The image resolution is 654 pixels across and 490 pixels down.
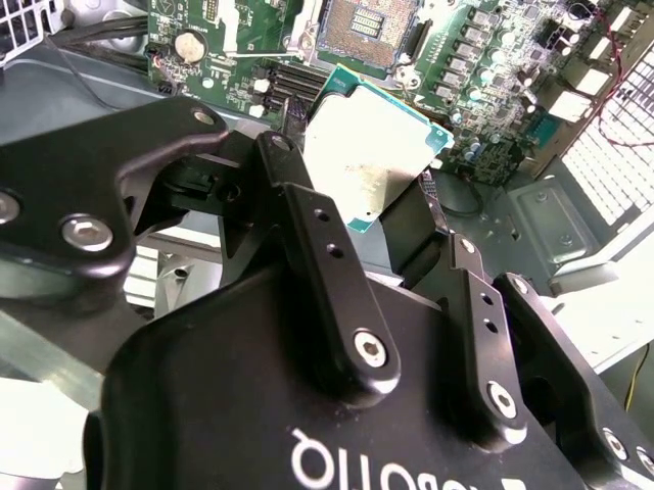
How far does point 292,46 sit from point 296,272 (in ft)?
0.796

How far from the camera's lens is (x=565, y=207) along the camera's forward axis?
271 mm

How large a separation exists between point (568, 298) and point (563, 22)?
0.182 m

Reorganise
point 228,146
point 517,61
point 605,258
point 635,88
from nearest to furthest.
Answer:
point 228,146, point 605,258, point 635,88, point 517,61

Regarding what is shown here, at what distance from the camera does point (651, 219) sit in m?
0.219

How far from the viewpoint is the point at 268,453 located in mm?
55

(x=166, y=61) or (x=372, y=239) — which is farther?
(x=166, y=61)

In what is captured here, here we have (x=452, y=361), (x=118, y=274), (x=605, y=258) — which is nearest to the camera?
(x=118, y=274)

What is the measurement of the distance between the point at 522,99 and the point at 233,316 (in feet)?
1.020

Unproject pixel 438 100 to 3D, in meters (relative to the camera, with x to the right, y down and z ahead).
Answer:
(0.087, -0.108, 0.306)

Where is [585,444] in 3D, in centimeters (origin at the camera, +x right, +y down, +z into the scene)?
(5.7, 4.4, 8.7)

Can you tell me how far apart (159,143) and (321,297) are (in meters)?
0.050

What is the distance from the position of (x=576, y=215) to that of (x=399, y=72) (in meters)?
0.156

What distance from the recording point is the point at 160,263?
454mm

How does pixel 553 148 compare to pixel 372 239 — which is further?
pixel 553 148

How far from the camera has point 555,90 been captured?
0.280m

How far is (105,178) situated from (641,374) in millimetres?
918

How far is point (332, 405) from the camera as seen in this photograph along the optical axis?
6.5 centimetres

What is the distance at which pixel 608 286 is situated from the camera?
0.750 ft

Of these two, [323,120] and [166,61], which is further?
[166,61]

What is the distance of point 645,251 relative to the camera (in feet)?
0.747

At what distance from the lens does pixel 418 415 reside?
0.071m

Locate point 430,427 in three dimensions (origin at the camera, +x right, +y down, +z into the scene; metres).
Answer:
(0.019, 0.032, 0.070)
